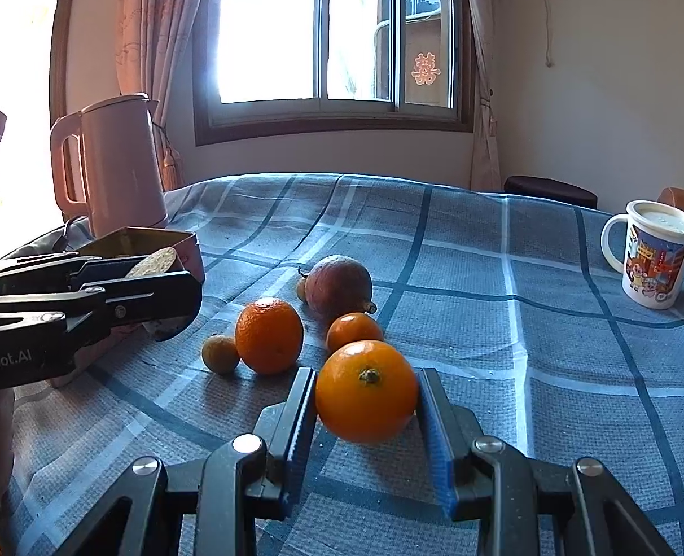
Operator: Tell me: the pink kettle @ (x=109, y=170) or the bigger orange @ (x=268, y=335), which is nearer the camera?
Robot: bigger orange
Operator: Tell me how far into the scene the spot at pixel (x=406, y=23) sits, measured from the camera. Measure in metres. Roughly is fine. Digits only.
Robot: 1.54
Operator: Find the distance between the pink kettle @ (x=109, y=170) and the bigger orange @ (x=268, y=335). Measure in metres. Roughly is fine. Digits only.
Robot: 0.43
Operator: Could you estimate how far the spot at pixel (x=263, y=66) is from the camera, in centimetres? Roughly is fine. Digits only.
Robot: 126
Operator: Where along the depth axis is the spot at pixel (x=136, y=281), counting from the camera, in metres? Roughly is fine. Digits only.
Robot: 0.12
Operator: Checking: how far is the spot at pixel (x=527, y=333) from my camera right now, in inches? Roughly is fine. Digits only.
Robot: 9
